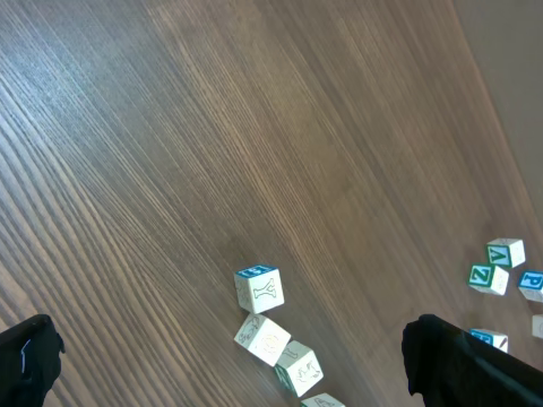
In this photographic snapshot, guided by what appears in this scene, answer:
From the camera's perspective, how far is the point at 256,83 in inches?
13.24

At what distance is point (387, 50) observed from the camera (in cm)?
42.6

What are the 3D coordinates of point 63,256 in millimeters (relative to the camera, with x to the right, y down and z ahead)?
(-149, 38, 251)

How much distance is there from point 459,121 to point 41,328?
519 millimetres

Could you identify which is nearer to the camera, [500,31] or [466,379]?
[466,379]

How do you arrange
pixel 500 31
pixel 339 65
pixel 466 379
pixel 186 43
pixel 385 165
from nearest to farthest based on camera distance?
pixel 466 379
pixel 186 43
pixel 339 65
pixel 385 165
pixel 500 31

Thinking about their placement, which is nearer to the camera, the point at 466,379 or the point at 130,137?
the point at 466,379

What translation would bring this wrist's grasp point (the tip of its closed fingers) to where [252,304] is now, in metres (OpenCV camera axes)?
(-0.005, 0.047, 0.200)

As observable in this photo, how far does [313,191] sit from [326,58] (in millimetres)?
138

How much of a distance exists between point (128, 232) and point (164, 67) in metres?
0.137

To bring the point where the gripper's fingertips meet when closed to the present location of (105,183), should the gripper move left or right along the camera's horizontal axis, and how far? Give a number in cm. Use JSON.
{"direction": "left", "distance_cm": 11.5}

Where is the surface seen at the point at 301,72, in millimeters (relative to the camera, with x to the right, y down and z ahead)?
(29, -128, 363)

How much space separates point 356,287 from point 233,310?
14.2 cm

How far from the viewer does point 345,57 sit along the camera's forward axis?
0.394m

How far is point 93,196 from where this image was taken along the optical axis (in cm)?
26.2

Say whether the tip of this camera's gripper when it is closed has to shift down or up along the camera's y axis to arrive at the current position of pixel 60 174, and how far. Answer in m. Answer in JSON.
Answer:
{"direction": "up", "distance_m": 0.055}

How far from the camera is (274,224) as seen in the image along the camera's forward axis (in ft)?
1.121

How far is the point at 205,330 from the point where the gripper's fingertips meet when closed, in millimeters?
226

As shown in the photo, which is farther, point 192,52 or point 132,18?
point 192,52

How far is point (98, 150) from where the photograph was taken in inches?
10.41

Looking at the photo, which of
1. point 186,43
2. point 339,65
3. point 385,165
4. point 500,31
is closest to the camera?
point 186,43

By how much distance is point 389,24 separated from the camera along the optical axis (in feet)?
1.409

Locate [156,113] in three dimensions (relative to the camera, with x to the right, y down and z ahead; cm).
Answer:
(-9.2, -7.2, 28.8)

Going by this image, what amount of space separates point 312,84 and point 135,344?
287 mm

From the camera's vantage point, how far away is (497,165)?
528mm

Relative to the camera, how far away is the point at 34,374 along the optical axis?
8.0 cm

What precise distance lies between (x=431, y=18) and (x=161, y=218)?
413 millimetres
